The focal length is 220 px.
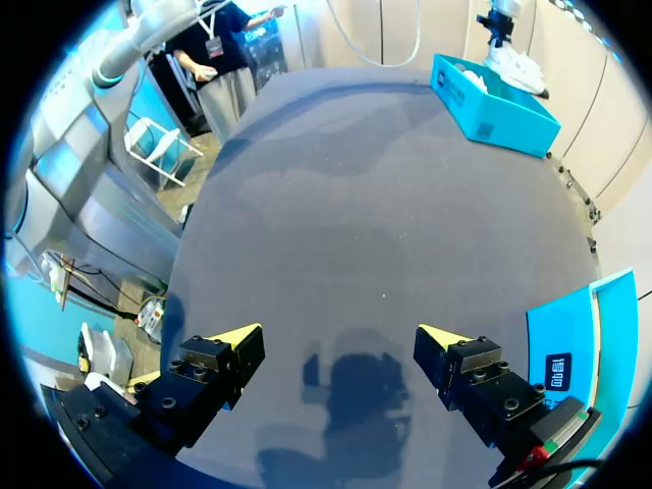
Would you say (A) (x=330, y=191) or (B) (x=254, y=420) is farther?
(A) (x=330, y=191)

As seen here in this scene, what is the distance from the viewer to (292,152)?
42.6cm

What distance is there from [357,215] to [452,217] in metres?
0.164

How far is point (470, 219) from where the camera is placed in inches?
12.60

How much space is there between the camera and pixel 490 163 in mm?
374

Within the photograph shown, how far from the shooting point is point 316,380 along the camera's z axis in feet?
0.800

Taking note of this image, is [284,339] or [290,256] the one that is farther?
[290,256]

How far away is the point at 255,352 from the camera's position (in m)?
0.098

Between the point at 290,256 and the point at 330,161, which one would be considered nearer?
the point at 290,256

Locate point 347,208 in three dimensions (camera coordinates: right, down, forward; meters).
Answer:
(0.012, -0.069, 0.348)

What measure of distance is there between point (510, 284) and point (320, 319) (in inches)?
12.07

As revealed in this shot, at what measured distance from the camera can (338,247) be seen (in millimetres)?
321

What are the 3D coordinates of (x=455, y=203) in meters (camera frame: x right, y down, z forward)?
(0.204, -0.084, 0.335)

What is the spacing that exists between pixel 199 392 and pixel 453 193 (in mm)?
419

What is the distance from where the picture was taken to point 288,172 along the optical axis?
1.307ft

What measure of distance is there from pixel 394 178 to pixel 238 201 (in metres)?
0.301

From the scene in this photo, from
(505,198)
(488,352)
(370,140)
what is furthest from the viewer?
(370,140)

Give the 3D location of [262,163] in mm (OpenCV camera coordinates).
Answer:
(-172, -191, 422)

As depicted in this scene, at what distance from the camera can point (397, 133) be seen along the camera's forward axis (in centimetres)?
42.5

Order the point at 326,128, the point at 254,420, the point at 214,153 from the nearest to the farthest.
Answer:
1. the point at 254,420
2. the point at 326,128
3. the point at 214,153

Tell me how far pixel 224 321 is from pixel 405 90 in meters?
0.789

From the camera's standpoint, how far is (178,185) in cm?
161.0

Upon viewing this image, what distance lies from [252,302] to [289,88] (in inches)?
29.31
